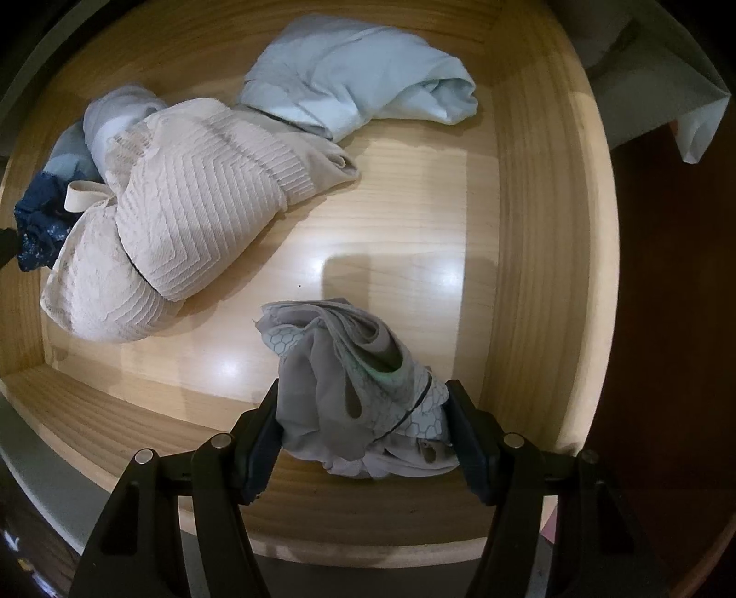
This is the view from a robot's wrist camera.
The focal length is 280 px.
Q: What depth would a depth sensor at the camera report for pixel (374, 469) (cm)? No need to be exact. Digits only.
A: 10
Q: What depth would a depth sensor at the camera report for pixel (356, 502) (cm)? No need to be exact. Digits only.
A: 12
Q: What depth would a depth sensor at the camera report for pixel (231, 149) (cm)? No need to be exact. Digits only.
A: 9
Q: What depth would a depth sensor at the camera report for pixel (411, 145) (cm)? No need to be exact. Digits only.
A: 14
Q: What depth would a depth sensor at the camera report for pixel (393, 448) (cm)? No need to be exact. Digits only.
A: 10
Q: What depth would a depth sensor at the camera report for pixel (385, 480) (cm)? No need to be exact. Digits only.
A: 13
